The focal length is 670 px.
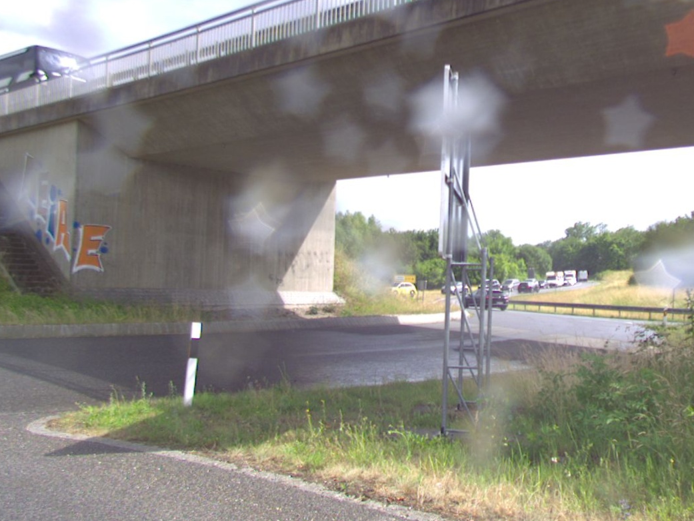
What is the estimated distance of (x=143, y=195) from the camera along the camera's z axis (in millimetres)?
23432

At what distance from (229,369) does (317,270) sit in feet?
57.1

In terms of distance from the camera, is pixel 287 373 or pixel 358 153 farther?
pixel 358 153

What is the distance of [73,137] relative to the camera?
22.1m

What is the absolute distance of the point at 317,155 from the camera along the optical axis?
21061 millimetres

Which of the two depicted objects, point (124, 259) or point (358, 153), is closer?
point (358, 153)

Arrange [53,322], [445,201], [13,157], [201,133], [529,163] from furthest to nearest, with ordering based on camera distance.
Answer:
[13,157], [529,163], [201,133], [53,322], [445,201]

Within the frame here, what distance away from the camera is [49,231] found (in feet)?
75.2

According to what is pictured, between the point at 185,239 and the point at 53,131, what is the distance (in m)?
5.22

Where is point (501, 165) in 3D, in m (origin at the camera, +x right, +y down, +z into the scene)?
(5.23, -3.15, 22.08)

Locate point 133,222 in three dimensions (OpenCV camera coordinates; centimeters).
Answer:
(-696, -122, 2322)

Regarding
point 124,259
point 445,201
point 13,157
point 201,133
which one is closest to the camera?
point 445,201

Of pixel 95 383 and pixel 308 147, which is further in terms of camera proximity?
pixel 308 147

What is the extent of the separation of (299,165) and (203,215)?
436 centimetres

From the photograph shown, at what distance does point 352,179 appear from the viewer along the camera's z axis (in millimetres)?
26485

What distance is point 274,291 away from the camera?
90.5 feet

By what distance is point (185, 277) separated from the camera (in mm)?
24641

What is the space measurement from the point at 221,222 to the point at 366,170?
5.88 m

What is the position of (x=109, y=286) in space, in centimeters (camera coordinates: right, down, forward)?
(-755, 84, 2265)

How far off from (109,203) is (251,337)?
8573mm

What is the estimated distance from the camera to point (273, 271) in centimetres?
2748

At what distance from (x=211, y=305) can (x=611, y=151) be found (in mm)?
14544

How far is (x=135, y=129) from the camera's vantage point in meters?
21.0
